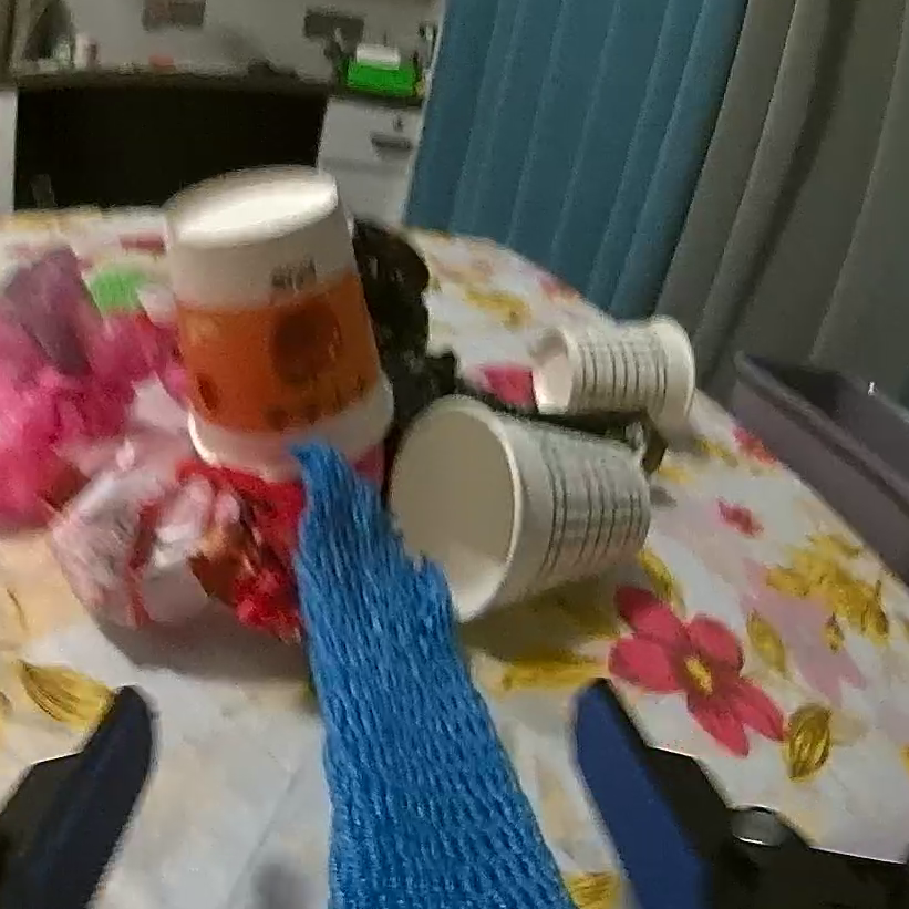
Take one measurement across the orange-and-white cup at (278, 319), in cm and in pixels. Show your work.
Actual size ≈ 5.9 cm
Endpoints: (177, 340), (365, 302)
Size in the image = √((365 − 177)² + (340 − 302)²) = 192 px
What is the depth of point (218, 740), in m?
0.174
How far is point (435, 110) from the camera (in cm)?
122.8
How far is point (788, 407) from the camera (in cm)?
39.2
